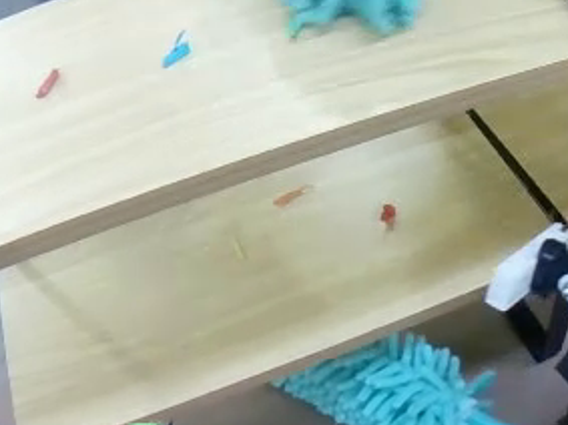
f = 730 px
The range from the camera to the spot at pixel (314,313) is 18.9 inches.
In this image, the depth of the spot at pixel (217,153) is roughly 13.0 inches.
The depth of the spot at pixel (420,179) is 21.5 inches.
